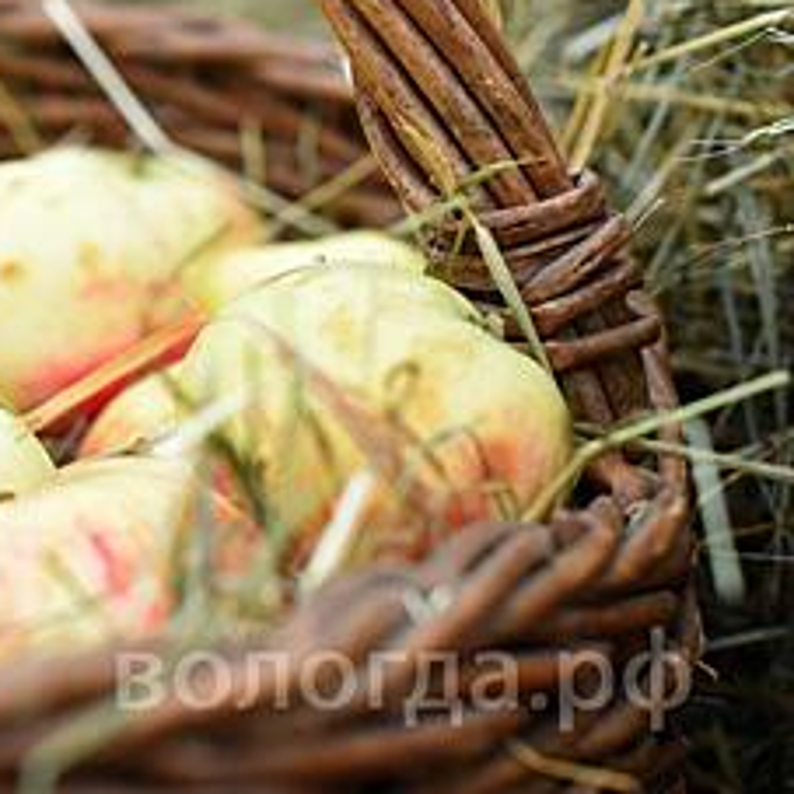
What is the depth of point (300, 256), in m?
1.030
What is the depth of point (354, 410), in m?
0.869
